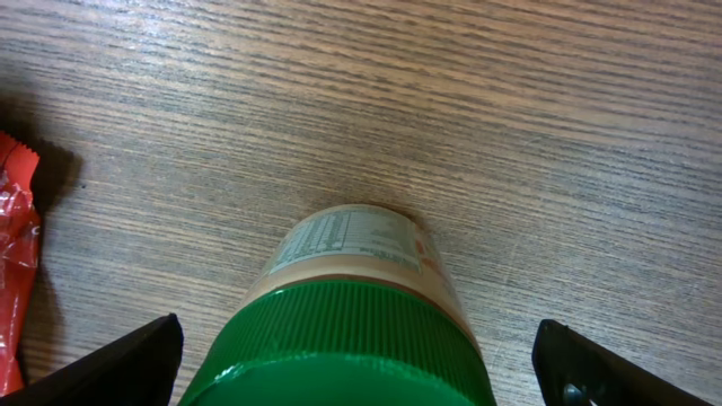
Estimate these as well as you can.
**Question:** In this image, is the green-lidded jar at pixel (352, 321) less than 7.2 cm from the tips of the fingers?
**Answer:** Yes.

